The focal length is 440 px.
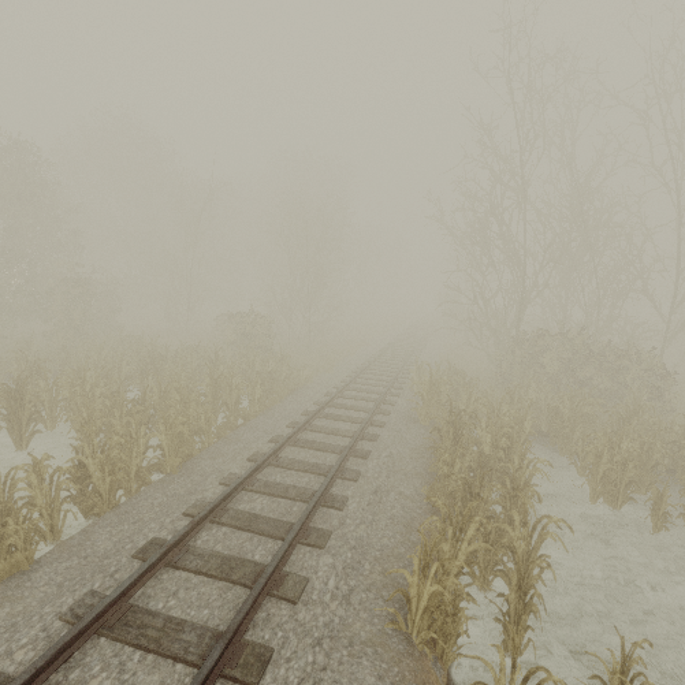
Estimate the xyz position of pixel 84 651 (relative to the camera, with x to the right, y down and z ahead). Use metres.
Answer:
(-2.78, 3.31, 4.53)

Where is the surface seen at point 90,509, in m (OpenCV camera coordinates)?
(-4.82, 3.19, 8.05)

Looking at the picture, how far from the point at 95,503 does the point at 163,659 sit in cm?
431

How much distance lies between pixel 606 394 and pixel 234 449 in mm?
15891

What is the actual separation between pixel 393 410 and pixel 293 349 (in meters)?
13.7

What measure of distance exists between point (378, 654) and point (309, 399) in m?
10.2

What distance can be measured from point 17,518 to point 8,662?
2.94 m

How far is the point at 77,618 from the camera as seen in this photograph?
4864 mm

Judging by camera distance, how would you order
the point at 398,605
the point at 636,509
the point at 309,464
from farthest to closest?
the point at 636,509 > the point at 309,464 > the point at 398,605

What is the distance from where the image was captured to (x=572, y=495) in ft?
36.6

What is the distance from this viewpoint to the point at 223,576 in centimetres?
582

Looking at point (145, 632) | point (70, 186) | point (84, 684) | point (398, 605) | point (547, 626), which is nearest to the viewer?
point (84, 684)

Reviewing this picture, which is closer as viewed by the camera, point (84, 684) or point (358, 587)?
point (84, 684)

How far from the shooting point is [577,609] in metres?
7.31

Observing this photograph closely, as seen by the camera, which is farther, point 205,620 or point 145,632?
point 205,620

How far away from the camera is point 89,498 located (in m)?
8.27

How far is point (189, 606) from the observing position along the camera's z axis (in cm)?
530

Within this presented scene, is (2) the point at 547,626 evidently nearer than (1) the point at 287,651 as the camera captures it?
No

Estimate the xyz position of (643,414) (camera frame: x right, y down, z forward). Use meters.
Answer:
(8.52, 2.07, 13.15)

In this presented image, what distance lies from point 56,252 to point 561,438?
27.6m

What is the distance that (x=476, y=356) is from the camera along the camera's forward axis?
29048 mm

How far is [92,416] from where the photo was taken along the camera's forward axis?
10.2m
